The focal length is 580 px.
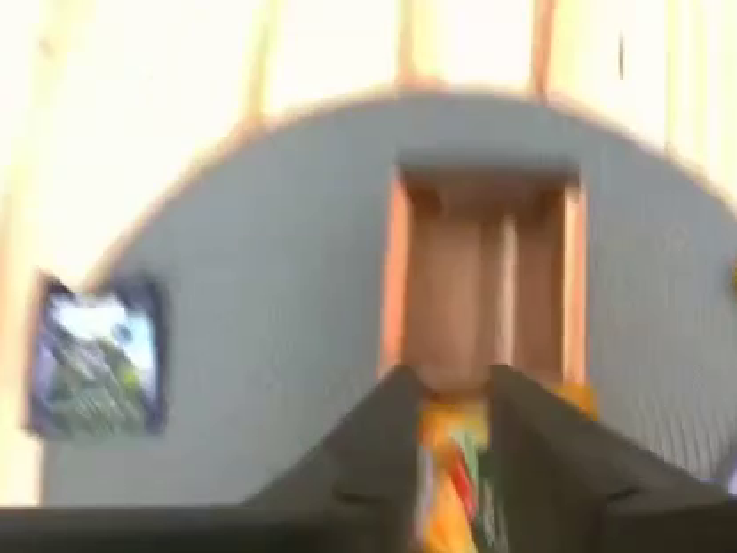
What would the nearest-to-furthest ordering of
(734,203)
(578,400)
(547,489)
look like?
1. (547,489)
2. (578,400)
3. (734,203)

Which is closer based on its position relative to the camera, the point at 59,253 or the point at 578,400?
the point at 578,400

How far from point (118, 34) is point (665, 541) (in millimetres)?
365

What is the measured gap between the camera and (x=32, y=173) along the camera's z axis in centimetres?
32.0

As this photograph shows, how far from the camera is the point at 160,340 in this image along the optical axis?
286mm

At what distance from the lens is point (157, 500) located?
0.27 metres

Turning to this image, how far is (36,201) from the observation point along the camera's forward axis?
31.6 centimetres

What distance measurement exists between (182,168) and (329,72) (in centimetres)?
9.3

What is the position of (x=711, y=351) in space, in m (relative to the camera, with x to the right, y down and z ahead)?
(0.158, 0.034, 0.254)

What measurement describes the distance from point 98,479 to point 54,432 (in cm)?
3.0

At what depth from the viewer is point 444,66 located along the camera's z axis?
0.991 feet

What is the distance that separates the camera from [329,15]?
0.32 m

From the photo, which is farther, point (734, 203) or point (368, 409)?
point (734, 203)

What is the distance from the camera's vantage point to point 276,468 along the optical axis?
269 millimetres

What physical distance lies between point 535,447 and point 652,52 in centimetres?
28.3

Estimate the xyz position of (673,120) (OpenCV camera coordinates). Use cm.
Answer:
(15.3, -7.8, 28.0)

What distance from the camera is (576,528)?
6.4cm

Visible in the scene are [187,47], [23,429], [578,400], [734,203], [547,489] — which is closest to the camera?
[547,489]

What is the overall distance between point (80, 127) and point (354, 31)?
0.16 metres

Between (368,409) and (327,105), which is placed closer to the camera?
(368,409)

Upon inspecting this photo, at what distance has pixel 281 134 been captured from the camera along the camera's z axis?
305 millimetres

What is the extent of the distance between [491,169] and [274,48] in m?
0.16

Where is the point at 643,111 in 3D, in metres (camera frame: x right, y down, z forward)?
(0.139, -0.083, 0.283)
